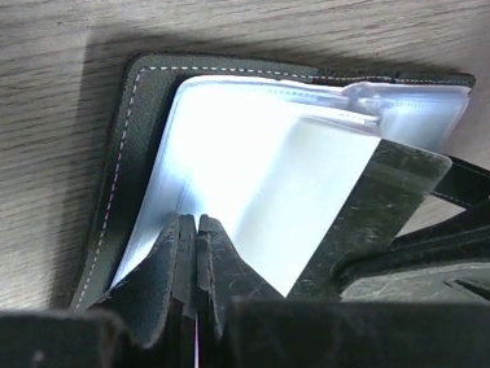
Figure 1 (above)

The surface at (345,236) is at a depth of 0.174 m.
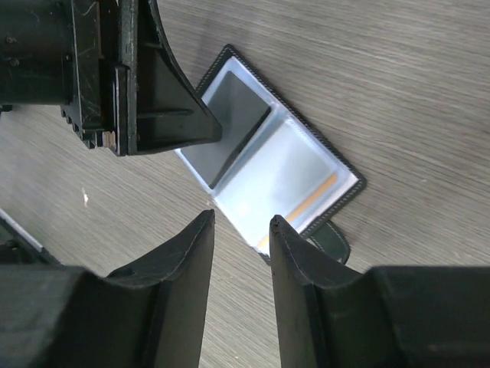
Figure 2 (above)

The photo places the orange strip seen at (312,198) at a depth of 0.219 m.
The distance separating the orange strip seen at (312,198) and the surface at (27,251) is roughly 0.386 m.
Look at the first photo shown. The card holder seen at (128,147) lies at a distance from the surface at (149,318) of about 0.059 m.
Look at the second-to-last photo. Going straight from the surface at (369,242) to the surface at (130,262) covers 0.081 m.
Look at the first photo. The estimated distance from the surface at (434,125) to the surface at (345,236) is 0.063 m.
